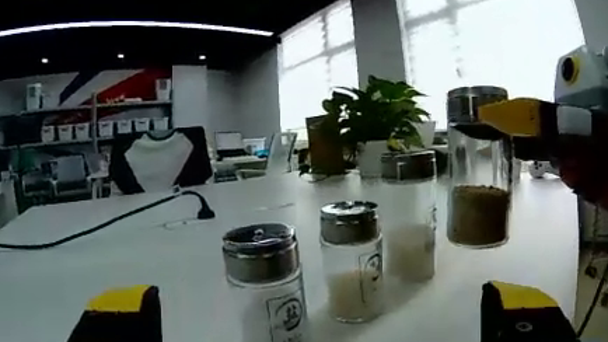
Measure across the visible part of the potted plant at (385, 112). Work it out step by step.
Real size ≈ 33.0 cm
Endpoints: (341, 143), (416, 91)
Size in pixels = √((416 − 341)² + (143 − 91)²) = 91 px
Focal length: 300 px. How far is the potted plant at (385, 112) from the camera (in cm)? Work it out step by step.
Depth = focal length × real size ÷ size in pixels = 300 × 33.0 ÷ 91 = 108.8 cm
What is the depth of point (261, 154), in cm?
340.5
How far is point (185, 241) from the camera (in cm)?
41.3
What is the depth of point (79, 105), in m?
3.567
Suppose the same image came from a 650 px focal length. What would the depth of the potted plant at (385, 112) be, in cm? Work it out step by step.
Depth = focal length × real size ÷ size in pixels = 650 × 33.0 ÷ 91 = 235.7 cm
